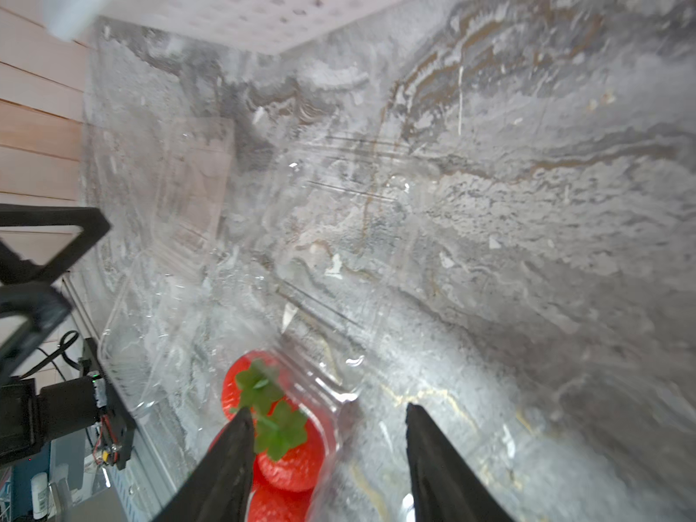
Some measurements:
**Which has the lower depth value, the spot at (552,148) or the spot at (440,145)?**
I'd say the spot at (552,148).

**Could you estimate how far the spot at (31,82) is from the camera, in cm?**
The spot at (31,82) sits about 43.8 centimetres away.

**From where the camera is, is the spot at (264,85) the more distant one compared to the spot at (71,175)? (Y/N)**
N.

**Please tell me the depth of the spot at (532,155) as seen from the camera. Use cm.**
Around 11.3 centimetres.

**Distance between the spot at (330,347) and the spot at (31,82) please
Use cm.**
Roughly 65.0 centimetres in a straight line.

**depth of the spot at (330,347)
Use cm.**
About 16.9 centimetres.

